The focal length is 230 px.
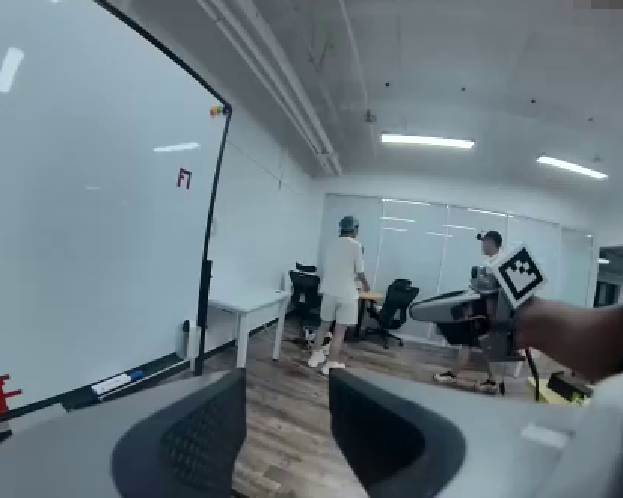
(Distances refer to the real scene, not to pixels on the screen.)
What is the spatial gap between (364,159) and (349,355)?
3371 mm

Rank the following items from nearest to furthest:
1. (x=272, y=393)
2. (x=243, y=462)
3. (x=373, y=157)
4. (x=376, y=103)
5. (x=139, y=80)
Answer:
(x=139, y=80) < (x=243, y=462) < (x=272, y=393) < (x=376, y=103) < (x=373, y=157)

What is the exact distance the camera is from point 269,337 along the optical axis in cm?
299.4

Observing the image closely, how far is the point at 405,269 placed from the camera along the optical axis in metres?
3.831

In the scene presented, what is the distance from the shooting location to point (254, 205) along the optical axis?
266.0cm

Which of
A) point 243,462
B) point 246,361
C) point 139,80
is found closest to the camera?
point 139,80

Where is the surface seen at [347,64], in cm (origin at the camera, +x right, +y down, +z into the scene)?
(52.9, -241.9, 255.6)

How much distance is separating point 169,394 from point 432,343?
4426 millimetres

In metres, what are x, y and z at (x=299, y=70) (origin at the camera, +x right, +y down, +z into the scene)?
(-0.099, -2.288, 2.509)

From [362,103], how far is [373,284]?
9.664ft

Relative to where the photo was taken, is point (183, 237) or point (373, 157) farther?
point (373, 157)

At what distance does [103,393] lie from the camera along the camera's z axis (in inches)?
13.90

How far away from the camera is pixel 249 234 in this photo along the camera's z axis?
264.2cm

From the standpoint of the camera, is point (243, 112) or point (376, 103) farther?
point (376, 103)

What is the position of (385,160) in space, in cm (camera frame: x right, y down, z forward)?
(137.6, -162.2, 403.8)

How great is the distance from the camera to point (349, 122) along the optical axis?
3744mm

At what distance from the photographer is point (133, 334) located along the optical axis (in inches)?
19.05

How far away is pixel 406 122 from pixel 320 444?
447.4cm

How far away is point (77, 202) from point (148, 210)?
18.8 cm

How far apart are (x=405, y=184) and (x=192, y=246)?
4.025 metres

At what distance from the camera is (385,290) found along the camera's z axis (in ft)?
12.628

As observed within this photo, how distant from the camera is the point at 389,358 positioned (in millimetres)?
2937

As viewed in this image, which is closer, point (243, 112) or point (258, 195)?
point (243, 112)
